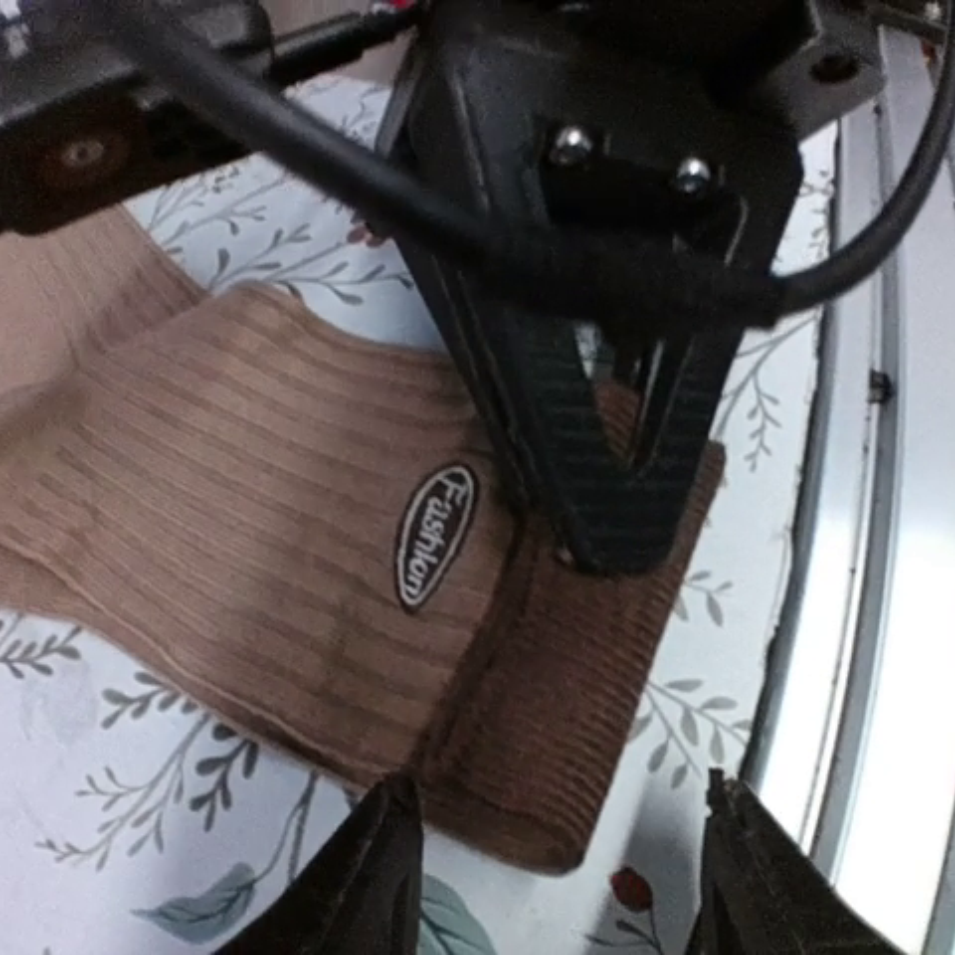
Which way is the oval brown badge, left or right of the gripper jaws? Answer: Left
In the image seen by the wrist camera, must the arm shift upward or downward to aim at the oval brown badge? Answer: Up
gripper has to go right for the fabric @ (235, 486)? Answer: No
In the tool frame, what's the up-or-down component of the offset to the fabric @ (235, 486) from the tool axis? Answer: 30 millimeters up
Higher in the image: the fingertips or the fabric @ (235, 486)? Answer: The fabric @ (235, 486)
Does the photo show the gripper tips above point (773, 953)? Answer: Yes
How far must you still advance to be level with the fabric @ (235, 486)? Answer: 49 millimeters
